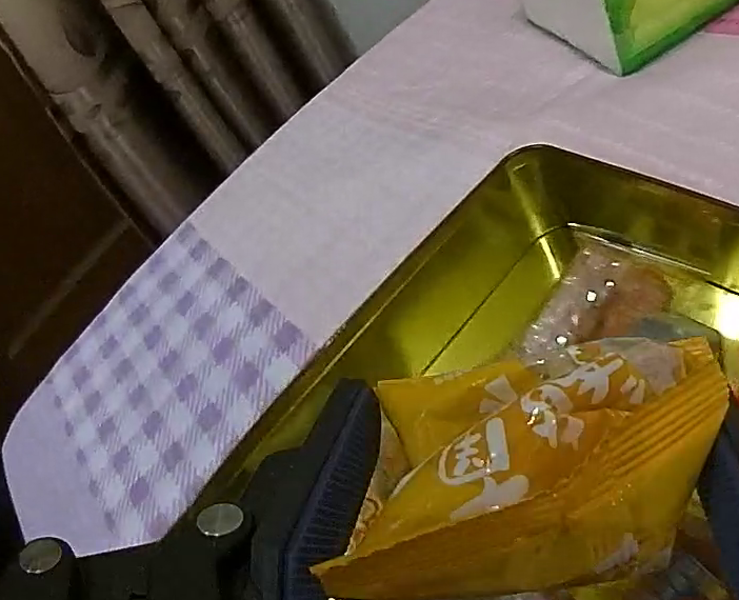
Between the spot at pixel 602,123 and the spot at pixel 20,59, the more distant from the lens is the spot at pixel 20,59.
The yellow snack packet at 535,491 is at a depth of 4 inches.
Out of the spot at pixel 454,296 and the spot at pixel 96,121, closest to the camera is the spot at pixel 454,296.
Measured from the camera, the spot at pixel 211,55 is 35 inches away.
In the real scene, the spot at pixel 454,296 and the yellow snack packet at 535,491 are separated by 6 inches, point to point.
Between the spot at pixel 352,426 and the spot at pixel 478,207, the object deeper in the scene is the spot at pixel 478,207.
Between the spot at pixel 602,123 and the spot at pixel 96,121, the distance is 30 inches.
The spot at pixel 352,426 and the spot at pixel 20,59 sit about 34 inches from each other.
